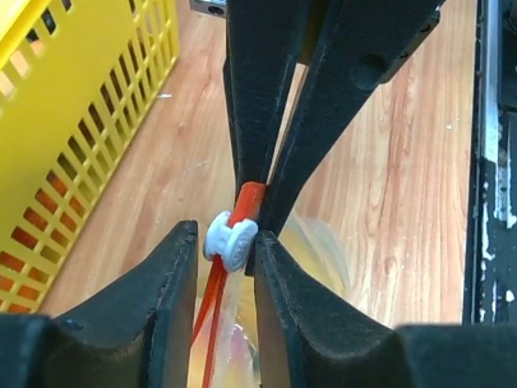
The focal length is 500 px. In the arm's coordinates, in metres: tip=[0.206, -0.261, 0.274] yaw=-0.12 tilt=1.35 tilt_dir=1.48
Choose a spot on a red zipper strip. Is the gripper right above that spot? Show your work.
Red zipper strip: pixel (249, 198)
Where the gripper would land: (276, 355)
Offset right in the image ≈ 0.009 m, ignoring height (the point only appears left of the landing spot because of the viewpoint)
Offset up in the image ≈ 0.009 m
Image right, in the arm's axes = (cos(yaw), sin(yaw)) = (cos(-0.12), sin(-0.12)) = (0.993, -0.120)
Image up, in the arm's axes = (-sin(yaw), cos(yaw)) = (0.120, 0.993)
Move = offset right * image right + offset up * image up = 0.009 * (0.993, -0.120) + 0.009 * (0.120, 0.993) = (0.010, 0.008) m
New position = tip + move = (0.206, -0.261) + (0.010, 0.008) = (0.216, -0.253) m
Length of the move = sqrt(0.010^2 + 0.008^2) = 0.013 m
Lined up (within 0.02 m)? 0.013 < 0.02, so yes
